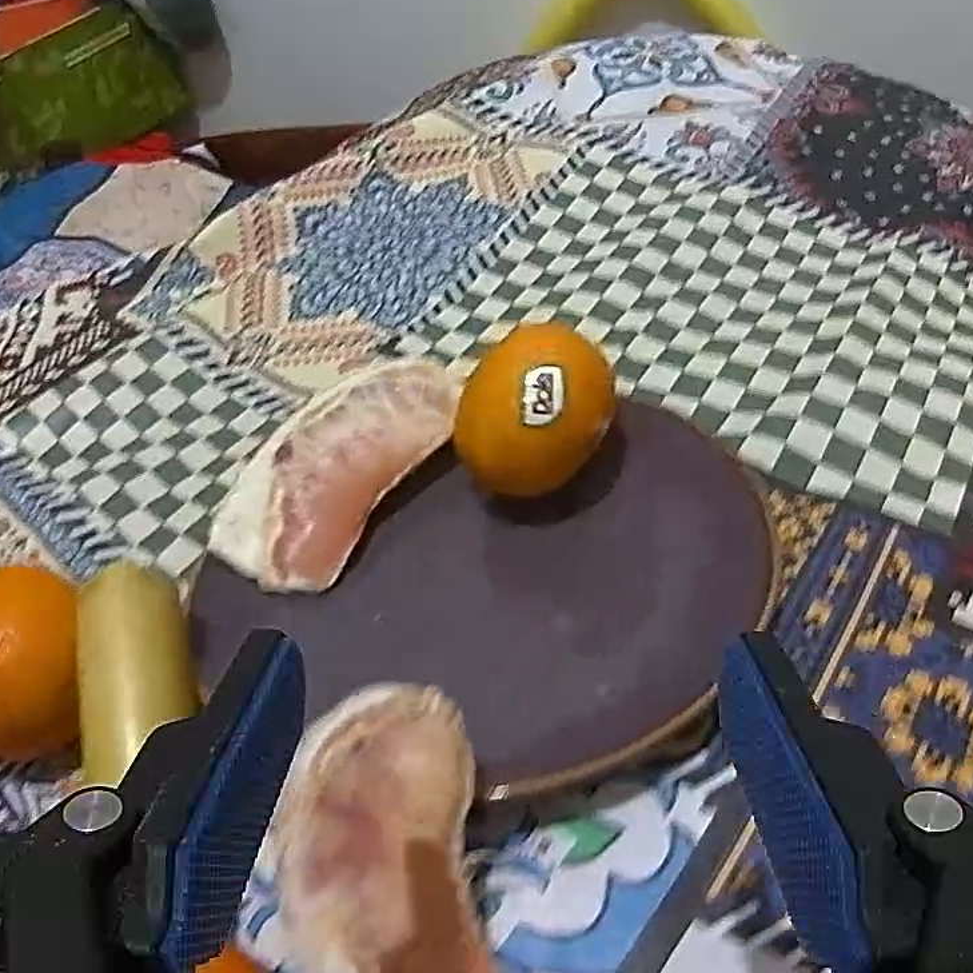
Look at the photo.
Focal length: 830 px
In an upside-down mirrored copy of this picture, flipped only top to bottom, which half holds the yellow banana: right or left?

left

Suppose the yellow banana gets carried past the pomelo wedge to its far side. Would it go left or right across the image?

right

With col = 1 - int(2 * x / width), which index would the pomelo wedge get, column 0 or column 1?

column 1

